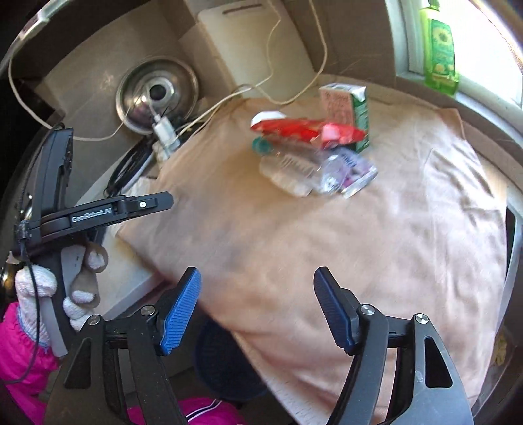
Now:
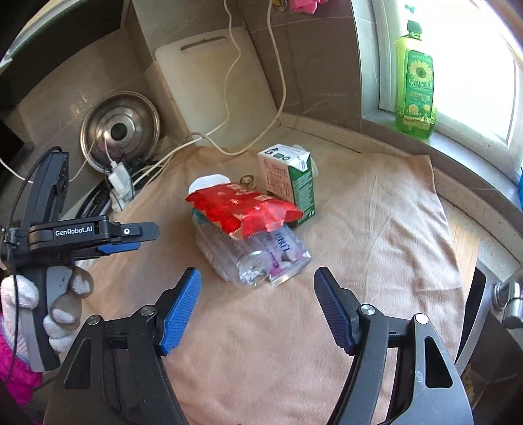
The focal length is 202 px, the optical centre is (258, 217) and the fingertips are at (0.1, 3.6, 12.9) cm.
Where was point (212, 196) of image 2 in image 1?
[281, 121]
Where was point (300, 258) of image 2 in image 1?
[368, 171]
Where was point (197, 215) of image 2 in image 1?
[260, 145]
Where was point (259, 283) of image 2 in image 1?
[333, 194]
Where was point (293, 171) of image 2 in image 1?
[353, 99]
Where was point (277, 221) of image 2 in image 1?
[346, 136]
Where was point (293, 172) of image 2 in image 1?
[354, 100]
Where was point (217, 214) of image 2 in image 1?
[293, 129]
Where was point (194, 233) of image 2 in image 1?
[256, 163]
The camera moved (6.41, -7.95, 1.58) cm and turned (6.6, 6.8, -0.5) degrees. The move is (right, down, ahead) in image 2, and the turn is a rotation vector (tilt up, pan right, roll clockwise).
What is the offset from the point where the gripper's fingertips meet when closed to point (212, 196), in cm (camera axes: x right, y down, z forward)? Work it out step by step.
Same point in image 1: (281, 121)
Lens distortion: too large to triangulate
Depth ≈ 27.1 cm
Right of the camera = (x - centre x) * depth / focal length = (212 - 258) * 27.1 / 202 = -6.2 cm
Down from the camera = (y - centre y) * depth / focal length = (196 - 217) * 27.1 / 202 = -2.8 cm
From the fingertips = (right, down, depth) - fingertips = (-6.2, -2.8, 27.1) - (0.1, 3.6, 12.9) = (-6.3, -6.4, 14.2) cm
Is that point where the fingertips would close? no
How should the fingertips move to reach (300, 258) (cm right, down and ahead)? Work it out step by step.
Same point in image 1: (368, 171)
Lens distortion: too large to triangulate
Depth ≈ 23.7 cm
Right of the camera ≈ 5.1 cm
Down from the camera ≈ 5.0 cm
From the fingertips = (right, down, depth) - fingertips = (5.1, 5.0, 23.7) - (0.1, 3.6, 12.9) = (5.0, 1.4, 10.8) cm
Is that point where the fingertips would close? no
